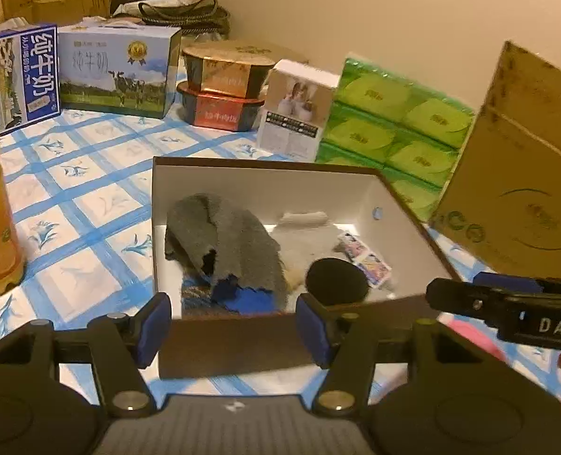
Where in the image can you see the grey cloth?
(224, 242)

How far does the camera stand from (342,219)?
587mm

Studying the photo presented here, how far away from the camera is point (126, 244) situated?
448 mm

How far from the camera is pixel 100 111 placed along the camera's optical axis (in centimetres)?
72.4

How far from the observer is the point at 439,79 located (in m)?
1.007

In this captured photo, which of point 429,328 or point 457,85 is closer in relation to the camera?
point 429,328

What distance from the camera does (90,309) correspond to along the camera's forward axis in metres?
0.356

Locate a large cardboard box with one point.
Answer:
(540, 180)

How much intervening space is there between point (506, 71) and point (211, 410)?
25.23 inches

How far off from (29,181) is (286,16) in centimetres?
116.2

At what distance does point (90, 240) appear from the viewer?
17.08 inches

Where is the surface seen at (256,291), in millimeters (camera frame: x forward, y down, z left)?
(409, 76, 27)

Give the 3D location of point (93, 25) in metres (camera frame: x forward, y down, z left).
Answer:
(0.650, -0.490, 0.435)

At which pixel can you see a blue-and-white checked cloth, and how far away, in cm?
[79, 180], 52.3 cm

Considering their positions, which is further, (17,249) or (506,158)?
(506,158)

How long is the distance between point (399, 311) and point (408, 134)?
0.387m

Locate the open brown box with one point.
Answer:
[238, 349]

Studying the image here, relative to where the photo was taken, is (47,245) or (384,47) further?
(384,47)

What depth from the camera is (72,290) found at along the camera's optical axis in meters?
0.366

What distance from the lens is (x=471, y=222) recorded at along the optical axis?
61.9 cm

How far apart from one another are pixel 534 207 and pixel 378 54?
0.818 metres

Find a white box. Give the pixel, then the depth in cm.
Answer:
[297,109], 67.3 cm
